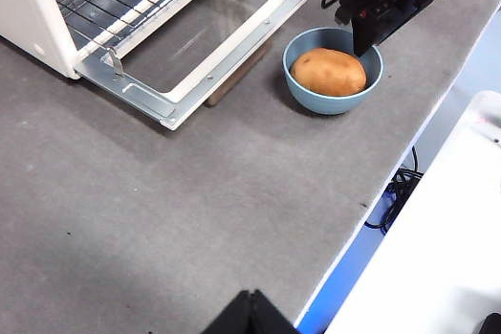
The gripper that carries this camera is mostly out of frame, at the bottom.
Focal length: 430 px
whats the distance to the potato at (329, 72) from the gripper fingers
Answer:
0.449m.
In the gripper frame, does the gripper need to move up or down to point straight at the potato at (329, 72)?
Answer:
Up.
